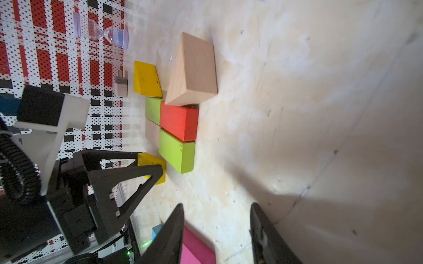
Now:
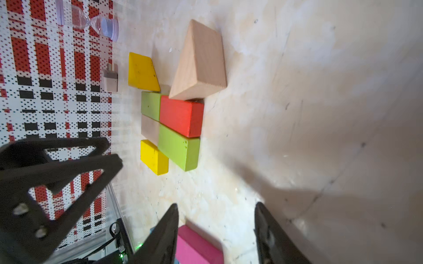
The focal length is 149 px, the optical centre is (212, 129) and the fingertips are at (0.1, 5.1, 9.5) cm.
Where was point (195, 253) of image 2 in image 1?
[190, 254]
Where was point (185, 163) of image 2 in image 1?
[181, 166]
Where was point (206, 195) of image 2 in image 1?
[200, 197]
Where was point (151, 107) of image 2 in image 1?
[153, 112]
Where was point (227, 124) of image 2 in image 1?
[218, 129]
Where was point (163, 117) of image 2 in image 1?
[163, 121]
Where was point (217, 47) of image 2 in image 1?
[208, 56]
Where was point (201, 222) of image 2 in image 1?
[197, 223]
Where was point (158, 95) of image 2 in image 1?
[158, 101]
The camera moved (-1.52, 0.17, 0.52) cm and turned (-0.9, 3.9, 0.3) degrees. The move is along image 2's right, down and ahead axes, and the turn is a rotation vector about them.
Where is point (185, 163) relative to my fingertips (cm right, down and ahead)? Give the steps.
In image 1: (181, 166)
Lens distortion: small
Without the rotation = (181, 166) rotated by (0.9, -3.9, -0.3) degrees = (171, 164)
Shift in x = 171 - 185 = -14 px
Pixels from centre = 171 - 212 = -41 px
Depth = (focal length * move right - pixels from centre * move ahead) / shift = (149 * (-1.52) - (-41) * 0.52) / (-14) = (-226.48 - (-21.32)) / (-14) = -205.16 / (-14) = 14.7 cm
Right of the camera: about -2.7 cm
Down from the camera: about 3.1 cm
Offset = (right, down, depth) - fingertips = (-2.7, 3.1, 14.7) - (0.1, 5.1, 9.5) = (-2.8, -2.0, 5.2) cm
Would closing now pinch that exact spot? no
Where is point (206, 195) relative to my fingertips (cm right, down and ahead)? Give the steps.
In image 1: (200, 197)
Lens distortion: small
Without the rotation = (200, 197) rotated by (0.9, -3.9, -0.3) degrees = (190, 195)
Shift in x = 190 - 206 = -16 px
Pixels from centre = 190 - 212 = -22 px
Depth = (focal length * move right - pixels from centre * move ahead) / shift = (149 * (-1.52) - (-22) * 0.52) / (-16) = (-226.48 - (-11.44)) / (-16) = -215.04 / (-16) = 13.4 cm
Right of the camera: about -0.6 cm
Down from the camera: about 5.6 cm
Offset = (right, down, depth) - fingertips = (-0.6, 5.6, 13.4) - (0.1, 5.1, 9.5) = (-0.7, 0.5, 3.9) cm
Would closing now pinch that exact spot? no
